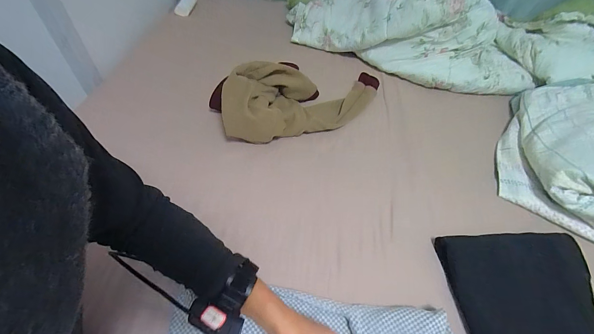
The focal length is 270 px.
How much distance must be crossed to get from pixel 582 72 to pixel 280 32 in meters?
0.989

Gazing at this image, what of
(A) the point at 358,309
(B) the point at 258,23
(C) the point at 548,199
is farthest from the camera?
(B) the point at 258,23

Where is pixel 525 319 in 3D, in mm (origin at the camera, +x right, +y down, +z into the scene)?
(390, 259, 466)

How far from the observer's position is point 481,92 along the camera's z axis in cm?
86.3

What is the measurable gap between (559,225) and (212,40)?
1404 mm

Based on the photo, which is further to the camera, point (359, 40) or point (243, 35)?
point (243, 35)

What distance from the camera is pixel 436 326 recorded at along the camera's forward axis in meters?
0.434

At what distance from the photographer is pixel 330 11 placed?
3.207ft

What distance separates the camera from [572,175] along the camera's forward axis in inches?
22.07

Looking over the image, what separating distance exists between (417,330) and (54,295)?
0.466 metres

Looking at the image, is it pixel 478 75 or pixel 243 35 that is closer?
pixel 478 75

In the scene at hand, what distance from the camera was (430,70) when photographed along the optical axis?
0.866 m

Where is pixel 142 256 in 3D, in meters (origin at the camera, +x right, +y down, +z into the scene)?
(-0.208, 0.121, 0.369)

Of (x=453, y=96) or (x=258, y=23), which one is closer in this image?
(x=453, y=96)

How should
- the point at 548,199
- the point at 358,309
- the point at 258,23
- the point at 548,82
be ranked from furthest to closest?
the point at 258,23, the point at 548,82, the point at 548,199, the point at 358,309

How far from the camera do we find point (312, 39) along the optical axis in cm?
101.3

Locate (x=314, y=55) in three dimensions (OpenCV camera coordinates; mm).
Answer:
(68, -435, 1069)

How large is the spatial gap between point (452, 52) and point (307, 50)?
498 mm

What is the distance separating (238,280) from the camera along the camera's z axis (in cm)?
37.2

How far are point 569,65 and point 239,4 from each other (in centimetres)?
121.9

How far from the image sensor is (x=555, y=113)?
2.366 feet

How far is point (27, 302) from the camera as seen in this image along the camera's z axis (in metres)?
0.192

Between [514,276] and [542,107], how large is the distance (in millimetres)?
520
